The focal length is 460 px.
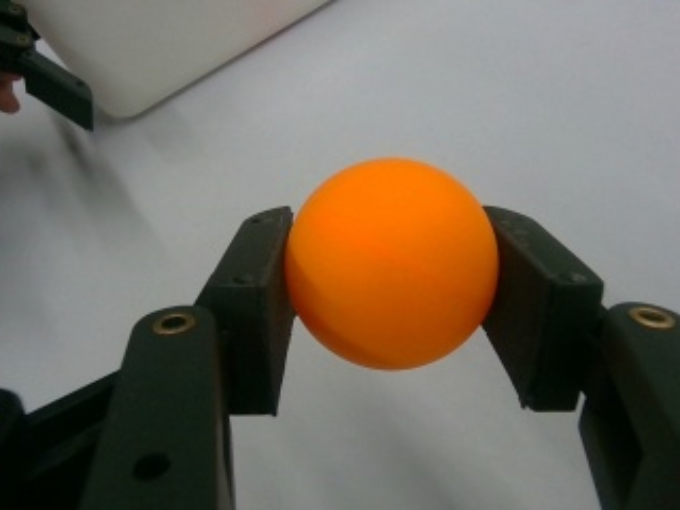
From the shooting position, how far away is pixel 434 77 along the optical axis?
27.4 cm

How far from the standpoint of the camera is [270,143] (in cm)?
27.2

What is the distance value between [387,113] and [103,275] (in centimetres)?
17.7

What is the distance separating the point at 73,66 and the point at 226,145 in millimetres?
104

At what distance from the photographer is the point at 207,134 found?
0.961 ft

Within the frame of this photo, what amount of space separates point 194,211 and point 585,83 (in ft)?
0.72

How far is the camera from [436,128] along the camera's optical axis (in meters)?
0.25

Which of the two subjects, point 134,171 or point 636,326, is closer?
point 636,326

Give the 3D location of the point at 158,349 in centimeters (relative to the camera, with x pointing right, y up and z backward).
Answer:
(-2.6, -1.3, -6.6)

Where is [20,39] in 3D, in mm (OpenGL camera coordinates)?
(-157, 106, -230)

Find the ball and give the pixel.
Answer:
[392, 279]

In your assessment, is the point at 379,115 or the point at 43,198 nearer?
the point at 379,115

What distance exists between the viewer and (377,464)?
0.504ft

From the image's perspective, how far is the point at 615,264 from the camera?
17.6 cm

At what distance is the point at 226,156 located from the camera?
274mm

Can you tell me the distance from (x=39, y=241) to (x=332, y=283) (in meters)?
0.25

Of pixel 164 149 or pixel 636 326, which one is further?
pixel 164 149

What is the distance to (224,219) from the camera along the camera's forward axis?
24.2 centimetres
